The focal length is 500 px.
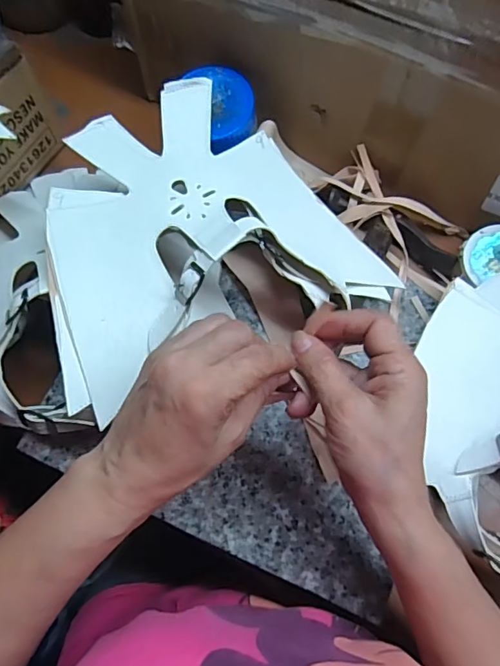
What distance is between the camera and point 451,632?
0.259 m

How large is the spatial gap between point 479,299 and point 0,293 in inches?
14.95

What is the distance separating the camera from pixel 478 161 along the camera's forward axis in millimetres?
416

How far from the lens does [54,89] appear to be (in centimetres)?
54.9

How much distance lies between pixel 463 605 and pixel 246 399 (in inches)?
6.16

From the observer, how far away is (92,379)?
331 mm

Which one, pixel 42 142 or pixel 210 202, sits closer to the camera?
pixel 210 202

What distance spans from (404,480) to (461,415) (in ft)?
0.433

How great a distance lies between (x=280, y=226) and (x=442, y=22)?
6.53 inches

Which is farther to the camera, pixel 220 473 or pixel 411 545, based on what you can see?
pixel 220 473

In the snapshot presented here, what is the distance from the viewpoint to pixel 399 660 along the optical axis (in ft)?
0.845

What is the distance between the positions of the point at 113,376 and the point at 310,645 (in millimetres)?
196

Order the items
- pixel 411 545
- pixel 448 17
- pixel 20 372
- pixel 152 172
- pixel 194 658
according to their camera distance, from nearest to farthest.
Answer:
pixel 194 658, pixel 411 545, pixel 448 17, pixel 152 172, pixel 20 372

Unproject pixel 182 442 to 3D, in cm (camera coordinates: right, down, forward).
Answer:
(-3.3, 5.4, 24.2)

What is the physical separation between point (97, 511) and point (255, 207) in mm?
235

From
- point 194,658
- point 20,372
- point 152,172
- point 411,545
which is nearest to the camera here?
point 194,658

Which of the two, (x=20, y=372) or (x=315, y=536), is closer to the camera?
(x=315, y=536)

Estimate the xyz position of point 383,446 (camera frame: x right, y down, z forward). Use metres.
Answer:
(0.069, 0.058, 0.256)

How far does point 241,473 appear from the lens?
14.79 inches

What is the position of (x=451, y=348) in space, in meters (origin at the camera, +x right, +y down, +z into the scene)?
(0.155, 0.012, 0.381)

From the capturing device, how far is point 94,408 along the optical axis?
324mm

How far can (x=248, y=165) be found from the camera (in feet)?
1.317

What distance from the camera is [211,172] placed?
0.382 metres
